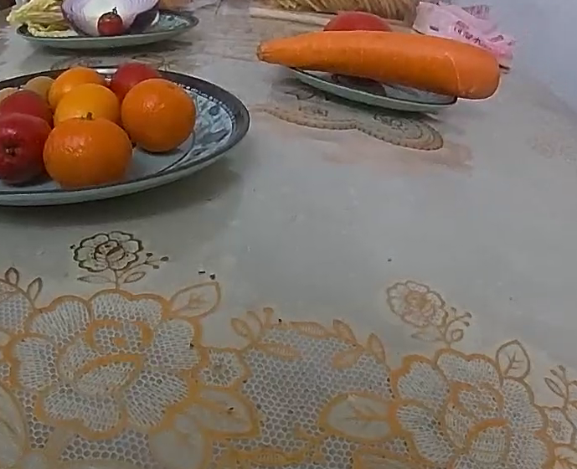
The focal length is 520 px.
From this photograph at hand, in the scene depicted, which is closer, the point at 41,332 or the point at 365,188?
the point at 41,332

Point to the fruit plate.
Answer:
(218, 137)

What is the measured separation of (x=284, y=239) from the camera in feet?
0.667

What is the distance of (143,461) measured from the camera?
112 mm

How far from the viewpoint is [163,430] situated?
12.1 centimetres

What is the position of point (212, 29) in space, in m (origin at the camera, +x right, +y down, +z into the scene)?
(-0.072, -0.229, 0.536)

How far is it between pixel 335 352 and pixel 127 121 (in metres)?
0.141

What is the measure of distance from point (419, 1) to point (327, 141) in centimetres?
56.4

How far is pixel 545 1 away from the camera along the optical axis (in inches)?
45.54

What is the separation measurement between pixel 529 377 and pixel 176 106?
182mm

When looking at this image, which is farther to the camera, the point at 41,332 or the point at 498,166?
the point at 498,166

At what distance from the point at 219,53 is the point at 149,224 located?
0.972 feet

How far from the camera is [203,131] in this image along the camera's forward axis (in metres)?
0.262

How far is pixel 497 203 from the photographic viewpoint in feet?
0.911

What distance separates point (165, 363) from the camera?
14.0 cm

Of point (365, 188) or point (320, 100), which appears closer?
point (365, 188)

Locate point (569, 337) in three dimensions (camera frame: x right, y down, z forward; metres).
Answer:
(0.119, 0.035, 0.189)

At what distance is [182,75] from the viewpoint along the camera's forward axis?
0.303m
